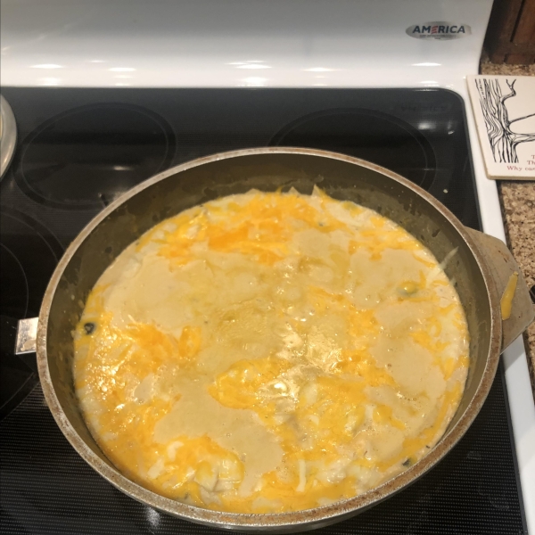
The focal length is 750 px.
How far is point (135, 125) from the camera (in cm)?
64.2
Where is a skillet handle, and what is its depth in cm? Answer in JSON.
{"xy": [501, 281], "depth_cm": 48.5}
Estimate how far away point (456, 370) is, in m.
0.499
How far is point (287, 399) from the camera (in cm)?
49.6
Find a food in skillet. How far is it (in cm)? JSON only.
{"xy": [269, 353], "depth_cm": 51.5}
